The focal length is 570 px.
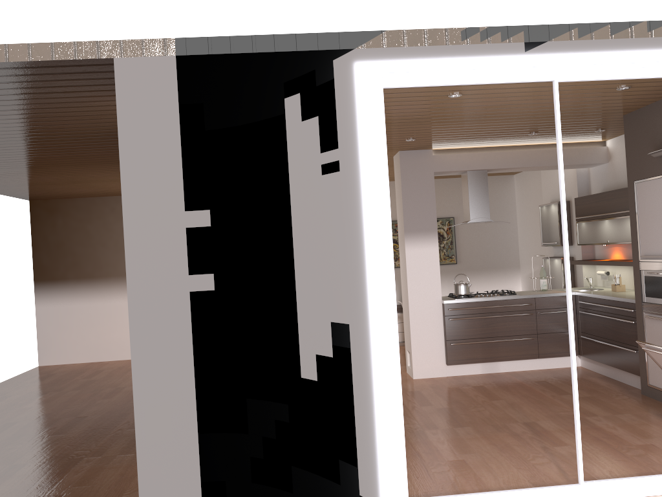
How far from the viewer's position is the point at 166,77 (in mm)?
3217

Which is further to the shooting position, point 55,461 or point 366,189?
point 55,461

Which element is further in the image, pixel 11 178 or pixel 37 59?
pixel 11 178

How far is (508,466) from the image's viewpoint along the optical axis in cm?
394

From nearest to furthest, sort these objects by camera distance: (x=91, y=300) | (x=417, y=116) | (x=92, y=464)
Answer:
1. (x=92, y=464)
2. (x=417, y=116)
3. (x=91, y=300)

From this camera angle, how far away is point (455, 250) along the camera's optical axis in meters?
9.79

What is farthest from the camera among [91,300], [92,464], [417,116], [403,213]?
[91,300]

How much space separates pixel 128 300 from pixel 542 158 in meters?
5.40

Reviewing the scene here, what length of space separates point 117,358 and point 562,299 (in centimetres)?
688

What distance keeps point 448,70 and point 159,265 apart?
2.00m

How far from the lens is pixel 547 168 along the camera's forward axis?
23.4ft

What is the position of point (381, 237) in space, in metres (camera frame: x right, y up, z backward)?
(0.29, 0.06, -3.30)

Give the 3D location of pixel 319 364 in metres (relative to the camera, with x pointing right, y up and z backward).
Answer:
(-0.06, -0.66, -3.25)

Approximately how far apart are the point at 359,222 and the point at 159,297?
1.20 m

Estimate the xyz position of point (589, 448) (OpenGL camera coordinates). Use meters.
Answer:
(1.90, -1.46, -4.20)

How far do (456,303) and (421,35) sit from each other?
13.2ft

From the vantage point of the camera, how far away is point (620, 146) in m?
6.68

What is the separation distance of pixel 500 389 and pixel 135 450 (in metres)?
3.65

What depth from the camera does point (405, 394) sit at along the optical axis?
608cm

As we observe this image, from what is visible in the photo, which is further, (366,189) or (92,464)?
(92,464)

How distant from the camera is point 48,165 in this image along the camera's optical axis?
249 inches

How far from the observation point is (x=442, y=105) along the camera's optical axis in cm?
472

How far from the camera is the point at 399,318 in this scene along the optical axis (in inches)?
361
